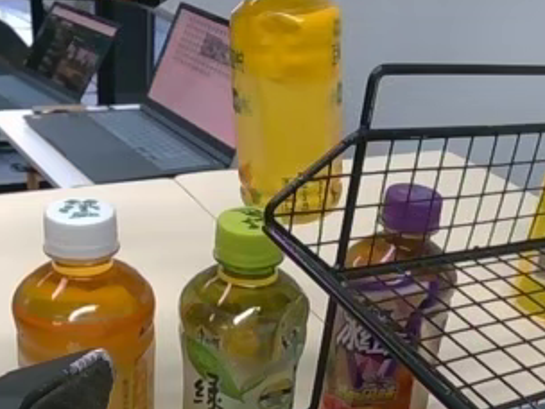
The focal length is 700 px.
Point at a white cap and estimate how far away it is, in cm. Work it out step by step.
Position in the image: (77, 223)
Edges: (45, 229), (117, 229)
Apparent size = 117 − 45 = 72 px
True size ≈ 2.8 cm
Distance = focal length × true size / apparent size = 700 × 2.8 / 72 = 27.2 cm
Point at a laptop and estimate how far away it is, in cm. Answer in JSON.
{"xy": [181, 131], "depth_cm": 123.0}
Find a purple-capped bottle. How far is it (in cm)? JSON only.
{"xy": [370, 384], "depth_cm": 37.0}
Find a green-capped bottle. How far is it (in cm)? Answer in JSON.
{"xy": [242, 307], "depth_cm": 30.1}
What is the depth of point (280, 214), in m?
0.232
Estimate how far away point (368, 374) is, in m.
0.367
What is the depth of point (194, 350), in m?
0.311
